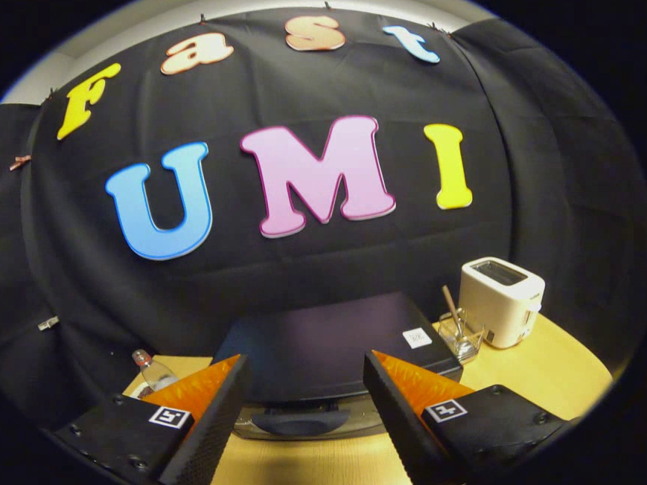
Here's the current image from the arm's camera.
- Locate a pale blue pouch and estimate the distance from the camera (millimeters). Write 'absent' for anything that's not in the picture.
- absent
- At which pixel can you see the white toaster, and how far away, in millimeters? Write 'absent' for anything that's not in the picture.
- (x=502, y=302), 375 mm
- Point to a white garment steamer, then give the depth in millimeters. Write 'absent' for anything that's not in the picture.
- absent
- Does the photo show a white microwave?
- no
